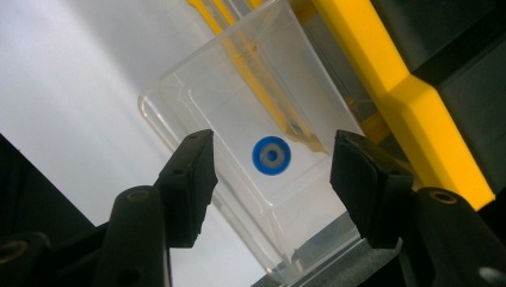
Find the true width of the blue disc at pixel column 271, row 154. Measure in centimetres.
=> About 2.9 centimetres.
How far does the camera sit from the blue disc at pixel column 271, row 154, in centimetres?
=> It's roughly 19.9 centimetres from the lens.
